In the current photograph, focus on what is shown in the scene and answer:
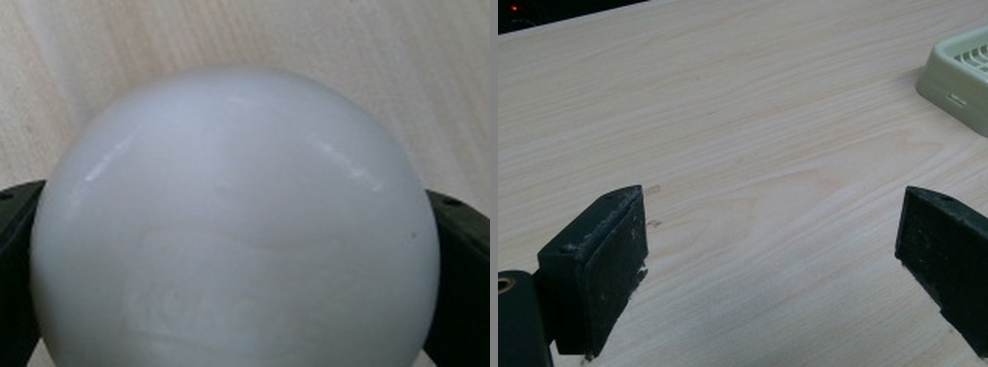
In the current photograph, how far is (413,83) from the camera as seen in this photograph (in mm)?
143

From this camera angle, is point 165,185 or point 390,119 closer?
point 165,185

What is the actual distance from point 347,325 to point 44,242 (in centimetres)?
4.5

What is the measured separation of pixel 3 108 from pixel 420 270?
110 mm

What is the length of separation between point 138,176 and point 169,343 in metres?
0.024

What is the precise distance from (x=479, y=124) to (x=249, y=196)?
104 mm

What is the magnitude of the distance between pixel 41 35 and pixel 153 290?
9.1 centimetres

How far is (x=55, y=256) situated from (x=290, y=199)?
0.034m

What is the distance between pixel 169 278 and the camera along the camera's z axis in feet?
0.223

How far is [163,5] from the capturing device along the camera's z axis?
0.131 metres

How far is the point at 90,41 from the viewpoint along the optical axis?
129 mm

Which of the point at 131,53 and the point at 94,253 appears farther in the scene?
the point at 131,53

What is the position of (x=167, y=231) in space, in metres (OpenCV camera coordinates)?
(-0.011, 0.007, 0.067)

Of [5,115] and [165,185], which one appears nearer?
[165,185]

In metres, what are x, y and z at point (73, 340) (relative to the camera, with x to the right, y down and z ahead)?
(-0.026, 0.024, 0.071)

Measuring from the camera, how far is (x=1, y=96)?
127mm

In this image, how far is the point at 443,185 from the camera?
0.148 meters

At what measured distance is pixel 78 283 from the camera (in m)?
0.069

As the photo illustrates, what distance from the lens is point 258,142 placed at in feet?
0.223

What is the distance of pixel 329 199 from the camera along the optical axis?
7.0 centimetres

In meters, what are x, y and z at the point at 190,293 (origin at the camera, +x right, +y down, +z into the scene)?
(-0.008, 0.015, 0.068)
